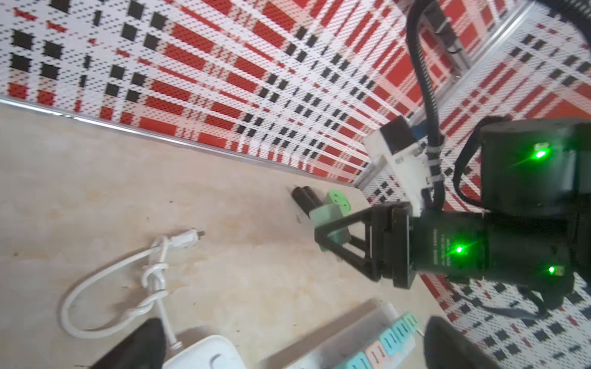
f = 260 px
Q: Let me know the depth of pixel (58,37). Measure in centimeters.
A: 37.1 cm
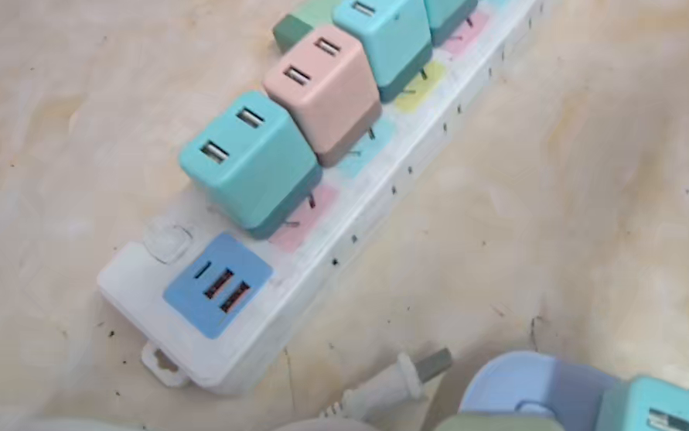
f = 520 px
Q: Let me know the depth of pixel (76,192). Measure in centimeters.
A: 33.6 cm
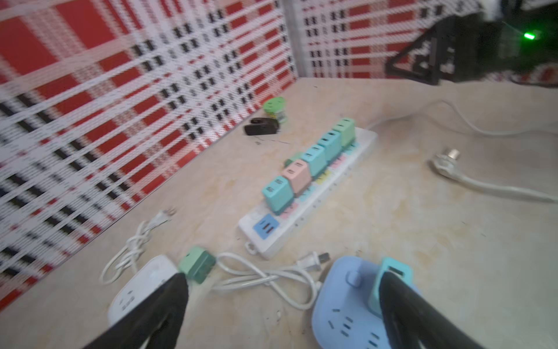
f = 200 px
Q: Let me know the depth of pixel (82,146). Measure in centimeters.
A: 45.2 cm
